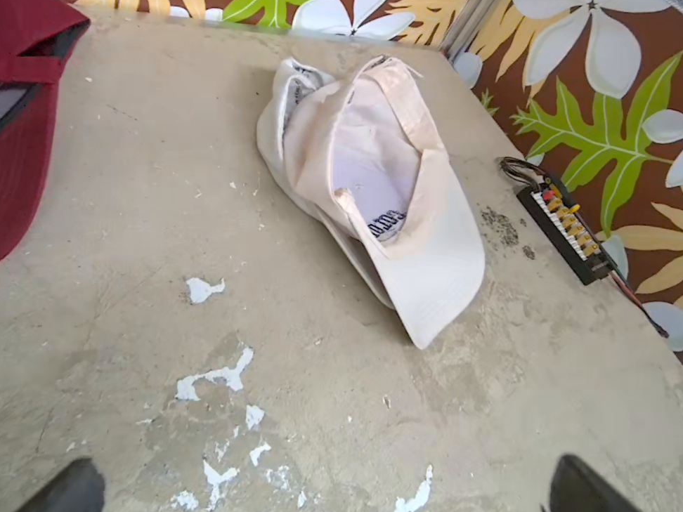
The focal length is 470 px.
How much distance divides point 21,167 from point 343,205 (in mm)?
218

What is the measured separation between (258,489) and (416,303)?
0.193 metres

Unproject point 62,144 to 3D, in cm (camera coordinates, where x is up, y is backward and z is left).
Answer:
(8.7, -38.0, 23.2)

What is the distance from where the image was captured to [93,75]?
433 millimetres

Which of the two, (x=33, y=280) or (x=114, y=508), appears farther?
(x=33, y=280)

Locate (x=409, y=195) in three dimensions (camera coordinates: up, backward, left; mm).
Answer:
(60, -488, -69)

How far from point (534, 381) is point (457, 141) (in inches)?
12.87

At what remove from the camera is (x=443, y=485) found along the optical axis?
37.4 cm

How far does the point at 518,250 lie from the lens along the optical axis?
58.2 cm

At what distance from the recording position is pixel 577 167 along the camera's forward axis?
0.739m

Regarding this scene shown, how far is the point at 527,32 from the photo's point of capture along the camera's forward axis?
763 mm

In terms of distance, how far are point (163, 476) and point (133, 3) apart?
1.609 feet

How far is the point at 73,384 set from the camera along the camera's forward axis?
0.296 m

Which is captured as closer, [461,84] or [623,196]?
[623,196]

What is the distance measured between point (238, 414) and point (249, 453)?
2.5 centimetres

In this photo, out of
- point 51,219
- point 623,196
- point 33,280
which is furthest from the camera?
point 623,196

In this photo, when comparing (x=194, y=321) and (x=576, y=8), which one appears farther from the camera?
(x=576, y=8)

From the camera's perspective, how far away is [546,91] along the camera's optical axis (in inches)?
29.72

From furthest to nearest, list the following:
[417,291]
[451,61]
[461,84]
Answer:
1. [451,61]
2. [461,84]
3. [417,291]

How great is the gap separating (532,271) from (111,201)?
1.518 ft

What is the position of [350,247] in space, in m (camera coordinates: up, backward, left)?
(0.008, -0.404, -0.007)

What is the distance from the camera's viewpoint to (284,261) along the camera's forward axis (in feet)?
1.369

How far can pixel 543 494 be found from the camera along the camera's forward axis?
41.0 cm
